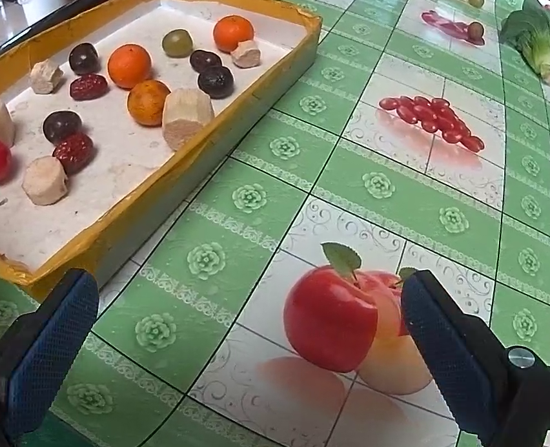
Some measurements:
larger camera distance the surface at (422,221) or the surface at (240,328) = surface at (422,221)
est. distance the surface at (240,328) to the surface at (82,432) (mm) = 92
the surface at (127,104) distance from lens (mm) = 245
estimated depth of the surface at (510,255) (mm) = 236
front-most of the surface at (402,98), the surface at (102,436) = surface at (102,436)
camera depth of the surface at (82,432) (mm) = 145
